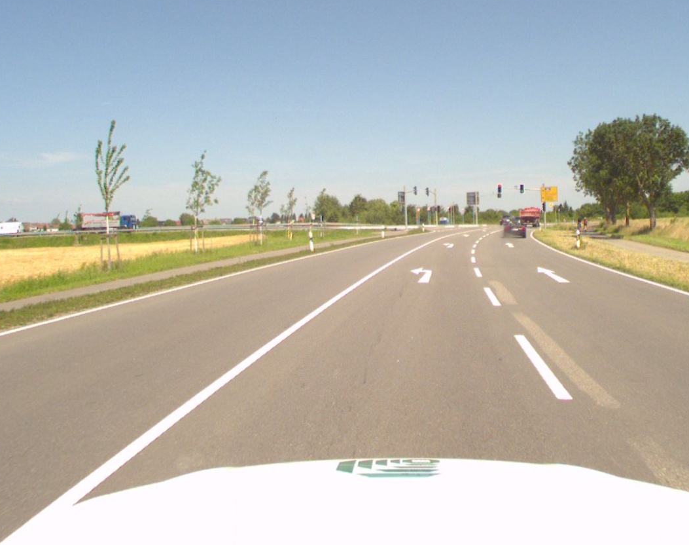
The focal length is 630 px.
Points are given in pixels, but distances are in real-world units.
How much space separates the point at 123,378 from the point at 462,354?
355 centimetres

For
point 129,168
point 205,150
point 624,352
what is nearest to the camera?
point 624,352

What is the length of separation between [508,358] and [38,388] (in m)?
4.69

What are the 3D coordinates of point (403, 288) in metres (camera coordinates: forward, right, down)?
(14.33, 1.36, 0.34)

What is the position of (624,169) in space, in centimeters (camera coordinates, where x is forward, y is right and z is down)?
(4666, 2135, -775)

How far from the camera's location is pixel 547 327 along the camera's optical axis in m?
8.74

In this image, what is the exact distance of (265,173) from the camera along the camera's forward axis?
4664cm

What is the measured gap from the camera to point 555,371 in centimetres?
636

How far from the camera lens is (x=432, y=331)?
28.5 ft

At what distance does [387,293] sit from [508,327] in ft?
15.7

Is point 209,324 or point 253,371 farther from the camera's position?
point 209,324

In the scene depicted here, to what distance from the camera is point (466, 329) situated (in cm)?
890

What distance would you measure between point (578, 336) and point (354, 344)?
2.92 m

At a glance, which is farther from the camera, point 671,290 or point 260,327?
point 671,290

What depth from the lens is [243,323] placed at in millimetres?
9775

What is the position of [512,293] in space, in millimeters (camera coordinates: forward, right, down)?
(12958, 3472, 413)

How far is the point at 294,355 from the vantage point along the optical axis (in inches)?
291

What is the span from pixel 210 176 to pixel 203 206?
1807 mm

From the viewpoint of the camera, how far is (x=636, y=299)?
1185cm

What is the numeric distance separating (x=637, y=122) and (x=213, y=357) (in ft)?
147

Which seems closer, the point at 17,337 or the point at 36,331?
the point at 17,337

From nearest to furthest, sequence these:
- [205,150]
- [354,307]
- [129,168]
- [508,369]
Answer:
[508,369], [354,307], [129,168], [205,150]

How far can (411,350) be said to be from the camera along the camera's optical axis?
7.51 meters
